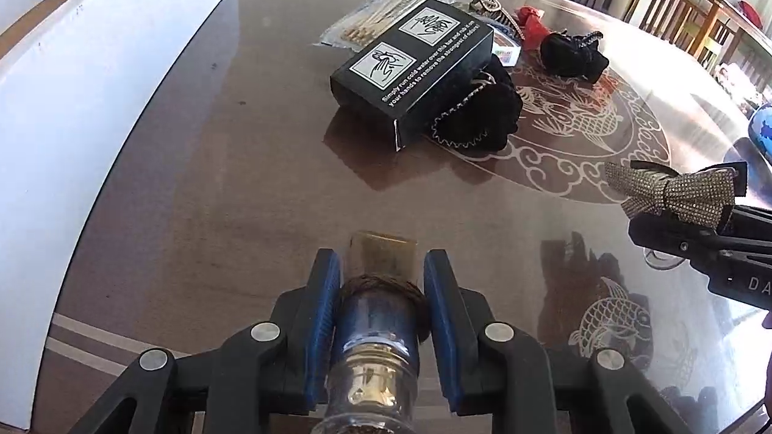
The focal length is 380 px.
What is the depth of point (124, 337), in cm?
12.5
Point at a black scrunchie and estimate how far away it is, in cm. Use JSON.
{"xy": [483, 115], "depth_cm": 23.5}
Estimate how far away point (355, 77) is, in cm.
22.5
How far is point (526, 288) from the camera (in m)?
0.180
